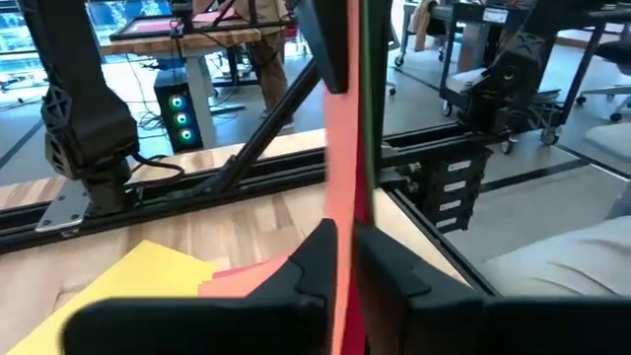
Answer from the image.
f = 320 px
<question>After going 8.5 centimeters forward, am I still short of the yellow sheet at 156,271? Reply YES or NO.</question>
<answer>YES</answer>
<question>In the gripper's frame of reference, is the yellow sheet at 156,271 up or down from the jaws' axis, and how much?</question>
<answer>Down 16.0 centimeters.</answer>
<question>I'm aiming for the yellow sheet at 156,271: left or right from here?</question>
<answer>Left.</answer>
